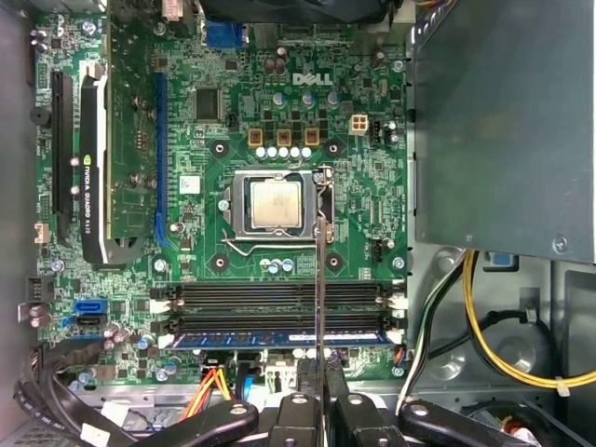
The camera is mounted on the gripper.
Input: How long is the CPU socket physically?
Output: Looks like 6.7 cm.
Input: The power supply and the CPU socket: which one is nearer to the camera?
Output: The power supply is closest.
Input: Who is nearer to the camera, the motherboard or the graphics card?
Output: The graphics card, by the look of it.
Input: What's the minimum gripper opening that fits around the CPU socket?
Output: It measures about 4.4 cm.
